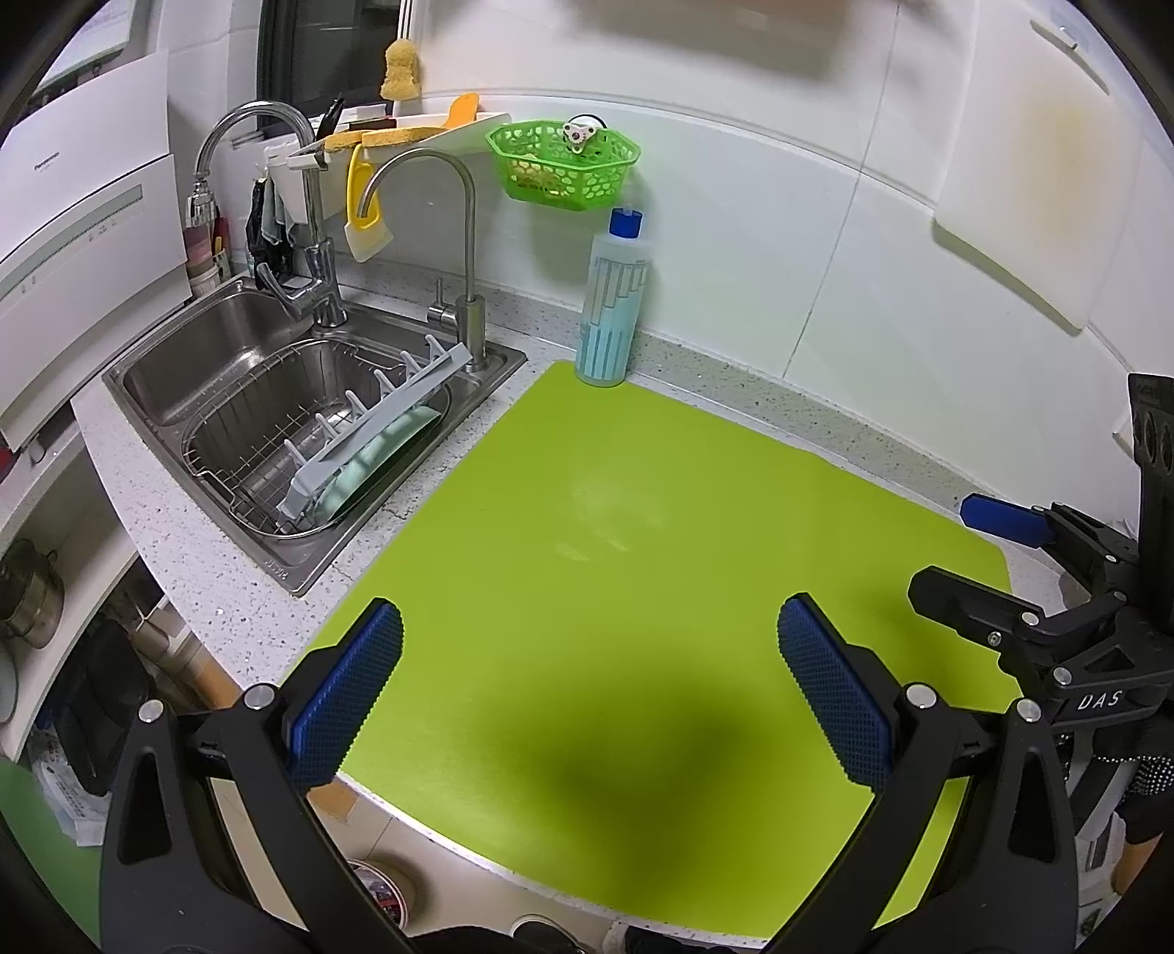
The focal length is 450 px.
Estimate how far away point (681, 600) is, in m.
0.36
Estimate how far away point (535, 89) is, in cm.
37.2
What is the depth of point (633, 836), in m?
0.22
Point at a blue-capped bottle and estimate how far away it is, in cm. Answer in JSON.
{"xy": [621, 263], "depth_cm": 42.5}
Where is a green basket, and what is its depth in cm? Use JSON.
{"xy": [540, 170], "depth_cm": 35.3}
